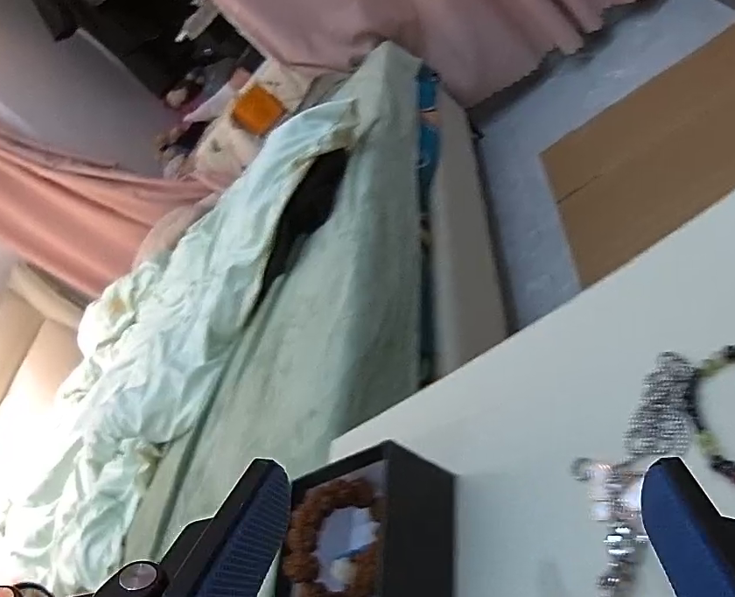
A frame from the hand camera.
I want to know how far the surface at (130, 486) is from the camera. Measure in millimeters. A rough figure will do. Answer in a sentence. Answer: Along the camera's viewing axis, the surface at (130, 486) is 883 millimeters out.
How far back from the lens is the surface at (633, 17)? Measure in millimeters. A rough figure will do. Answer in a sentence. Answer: The surface at (633, 17) appears at a camera distance of 1328 millimeters.
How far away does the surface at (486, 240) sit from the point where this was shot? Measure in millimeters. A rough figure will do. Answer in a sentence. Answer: The range from the camera to the surface at (486, 240) is 1046 millimeters.
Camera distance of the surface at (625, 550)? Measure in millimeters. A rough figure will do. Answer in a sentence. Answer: From where the picture was taken, the surface at (625, 550) is about 204 millimeters away.
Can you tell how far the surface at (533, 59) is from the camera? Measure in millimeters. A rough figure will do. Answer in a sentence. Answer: In this image, the depth of the surface at (533, 59) is roughly 1480 millimeters.
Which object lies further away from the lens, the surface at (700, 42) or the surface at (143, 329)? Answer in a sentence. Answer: Comparing how far the surface at (700, 42) and the surface at (143, 329) are from the camera, the farther is the surface at (143, 329).
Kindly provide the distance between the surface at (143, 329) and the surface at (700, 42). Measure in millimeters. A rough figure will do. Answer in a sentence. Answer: The distance from the surface at (143, 329) to the surface at (700, 42) is 1568 millimeters.
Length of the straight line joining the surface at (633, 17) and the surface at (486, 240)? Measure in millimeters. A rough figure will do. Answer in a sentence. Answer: Taking depth into account, the surface at (633, 17) and the surface at (486, 240) are 960 millimeters apart.
